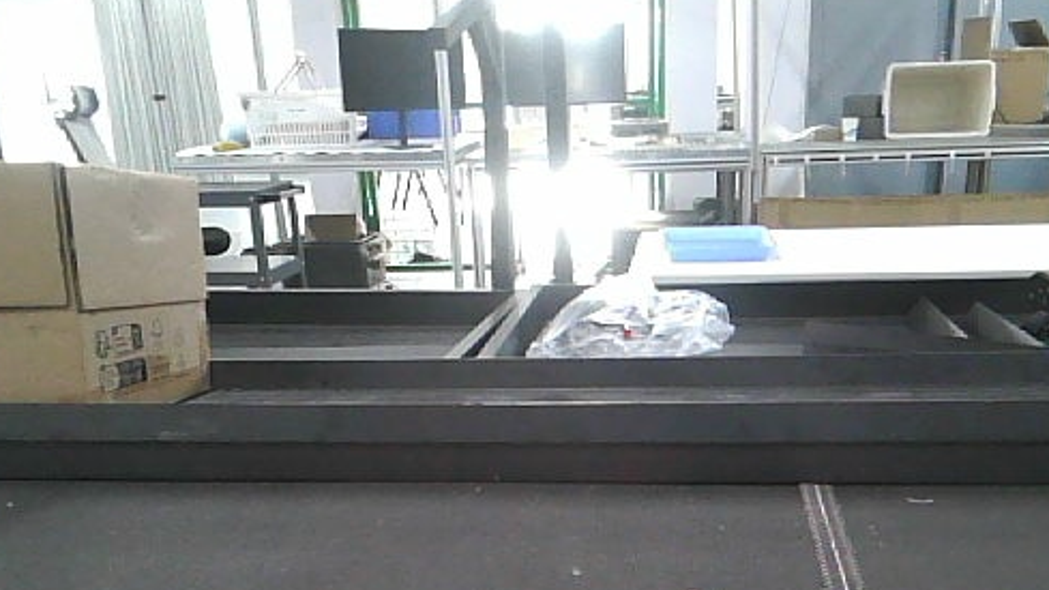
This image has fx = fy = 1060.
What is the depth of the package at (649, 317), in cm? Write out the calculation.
True size ≈ 28.1 cm
Edges: (556, 317), (728, 317)
Size in the image = 728 - 556 = 172 px
Depth = focal length * true size / size in the image = 1060 * 28.1 / 172 = 173.2 cm
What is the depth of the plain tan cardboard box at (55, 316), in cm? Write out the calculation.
True size ≈ 21.7 cm
Edges: (55, 166), (55, 400)
Size in the image = 400 - 166 = 234 px
Depth = focal length * true size / size in the image = 1060 * 21.7 / 234 = 98.3 cm
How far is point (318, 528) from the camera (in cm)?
89.9
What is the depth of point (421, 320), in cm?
195.0
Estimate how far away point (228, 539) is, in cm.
88.7
